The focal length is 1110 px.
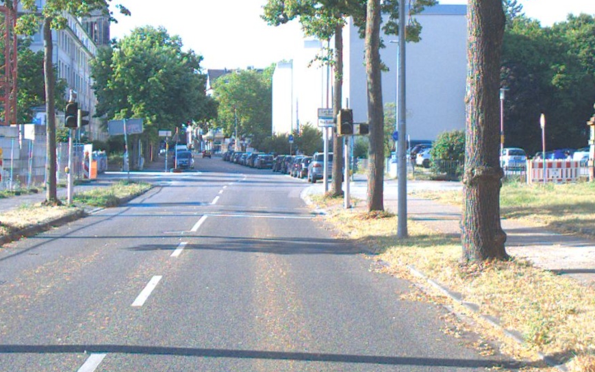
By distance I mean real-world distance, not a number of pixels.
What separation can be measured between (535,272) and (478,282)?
1080 millimetres

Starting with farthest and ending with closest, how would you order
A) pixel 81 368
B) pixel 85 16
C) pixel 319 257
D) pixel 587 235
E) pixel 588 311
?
pixel 85 16 → pixel 587 235 → pixel 319 257 → pixel 588 311 → pixel 81 368

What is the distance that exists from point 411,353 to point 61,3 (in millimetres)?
21721

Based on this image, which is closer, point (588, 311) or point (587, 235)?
point (588, 311)

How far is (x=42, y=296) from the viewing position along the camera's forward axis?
12541 millimetres

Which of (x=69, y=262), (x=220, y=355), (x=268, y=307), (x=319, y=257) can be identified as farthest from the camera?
(x=319, y=257)

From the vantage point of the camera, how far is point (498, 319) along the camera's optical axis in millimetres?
10611

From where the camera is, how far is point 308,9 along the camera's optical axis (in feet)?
129

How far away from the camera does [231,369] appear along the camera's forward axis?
818cm

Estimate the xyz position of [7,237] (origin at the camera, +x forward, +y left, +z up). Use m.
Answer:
(21.30, 5.61, -0.94)

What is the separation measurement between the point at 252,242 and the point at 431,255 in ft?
15.8

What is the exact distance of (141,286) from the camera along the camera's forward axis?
44.3 ft

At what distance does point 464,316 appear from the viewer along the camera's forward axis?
36.8ft

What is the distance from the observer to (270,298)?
1247cm

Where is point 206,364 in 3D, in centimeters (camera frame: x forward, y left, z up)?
(834, 69, -128)

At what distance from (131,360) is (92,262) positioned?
8.33 metres

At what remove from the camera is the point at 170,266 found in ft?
51.6

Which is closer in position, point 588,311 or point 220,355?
point 220,355

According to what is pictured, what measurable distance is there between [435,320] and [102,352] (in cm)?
364

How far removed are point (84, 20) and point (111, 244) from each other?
12067 mm

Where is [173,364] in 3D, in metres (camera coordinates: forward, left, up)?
(8.24, 0.92, -1.27)

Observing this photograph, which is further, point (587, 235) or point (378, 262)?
point (587, 235)

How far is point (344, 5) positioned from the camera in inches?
1493
